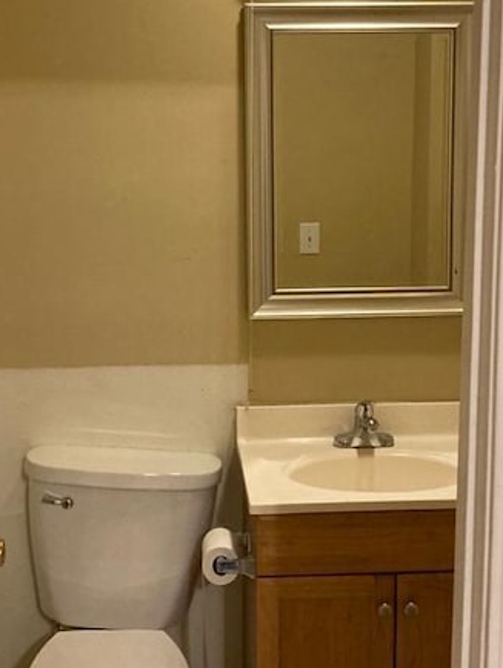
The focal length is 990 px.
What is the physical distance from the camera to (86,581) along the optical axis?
2.35m

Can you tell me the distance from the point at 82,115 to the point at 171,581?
1104 mm

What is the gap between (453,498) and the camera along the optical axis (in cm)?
207

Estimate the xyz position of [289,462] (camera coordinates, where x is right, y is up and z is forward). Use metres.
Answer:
(0.09, -0.30, 2.32)

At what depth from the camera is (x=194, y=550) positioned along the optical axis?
93.3 inches

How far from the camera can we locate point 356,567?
2114 mm

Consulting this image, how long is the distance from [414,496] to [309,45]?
3.41ft

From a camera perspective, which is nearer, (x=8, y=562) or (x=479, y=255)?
(x=479, y=255)

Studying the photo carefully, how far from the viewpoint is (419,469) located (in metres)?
2.36

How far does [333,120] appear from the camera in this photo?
2.29 m

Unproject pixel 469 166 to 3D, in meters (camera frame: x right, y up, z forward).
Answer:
(0.22, 0.17, 0.99)

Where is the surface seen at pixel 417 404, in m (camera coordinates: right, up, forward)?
(0.41, -0.17, 2.45)

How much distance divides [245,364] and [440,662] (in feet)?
2.60

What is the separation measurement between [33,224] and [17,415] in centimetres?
47

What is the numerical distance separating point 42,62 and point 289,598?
1310 mm

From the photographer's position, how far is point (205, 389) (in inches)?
95.6

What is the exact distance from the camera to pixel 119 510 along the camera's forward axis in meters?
2.32

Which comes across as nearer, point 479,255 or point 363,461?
point 479,255

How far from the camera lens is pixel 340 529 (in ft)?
6.84

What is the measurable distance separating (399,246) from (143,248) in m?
0.61

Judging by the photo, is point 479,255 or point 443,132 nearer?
point 479,255
